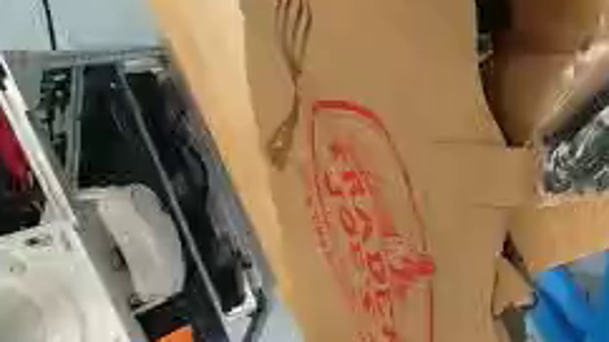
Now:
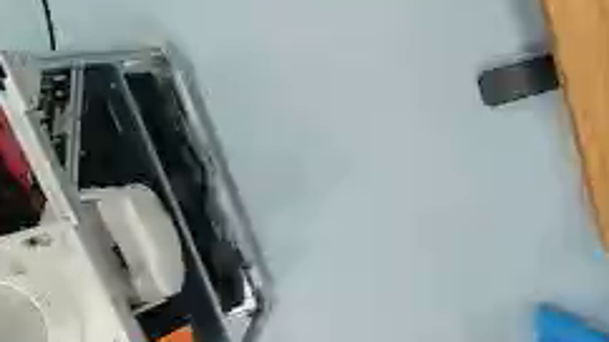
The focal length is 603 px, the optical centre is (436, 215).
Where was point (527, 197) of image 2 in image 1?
hidden
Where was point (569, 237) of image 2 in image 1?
hidden
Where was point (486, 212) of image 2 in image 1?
hidden
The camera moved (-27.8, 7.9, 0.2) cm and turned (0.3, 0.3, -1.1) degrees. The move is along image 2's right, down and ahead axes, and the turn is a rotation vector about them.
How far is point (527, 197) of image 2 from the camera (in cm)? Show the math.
In image 1: hidden, so can't triangulate
Estimated depth ≈ 123.6 cm
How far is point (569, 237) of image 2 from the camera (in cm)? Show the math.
In image 1: hidden, so can't triangulate
Estimated depth ≈ 126.9 cm
